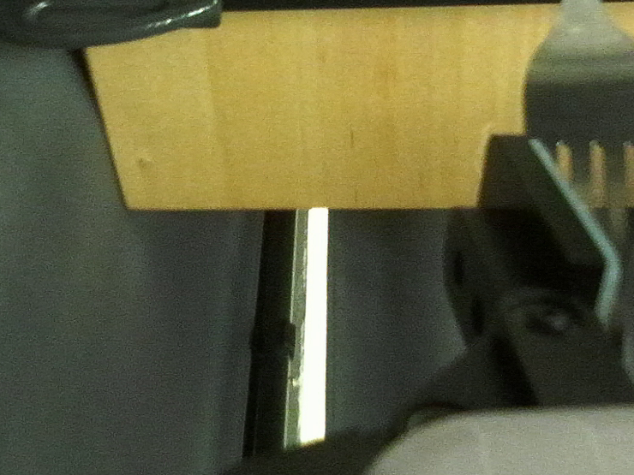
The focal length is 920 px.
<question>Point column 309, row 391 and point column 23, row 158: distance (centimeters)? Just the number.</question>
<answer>30.4</answer>
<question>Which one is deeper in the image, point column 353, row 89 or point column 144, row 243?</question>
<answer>point column 144, row 243</answer>
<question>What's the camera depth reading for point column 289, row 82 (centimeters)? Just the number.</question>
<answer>42.4</answer>
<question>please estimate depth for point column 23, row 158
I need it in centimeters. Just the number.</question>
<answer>37.8</answer>
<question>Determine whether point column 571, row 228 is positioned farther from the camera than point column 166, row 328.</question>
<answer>Nope</answer>
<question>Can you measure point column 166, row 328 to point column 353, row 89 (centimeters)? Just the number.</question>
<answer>17.5</answer>
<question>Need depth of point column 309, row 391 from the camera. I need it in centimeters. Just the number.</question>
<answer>62.3</answer>
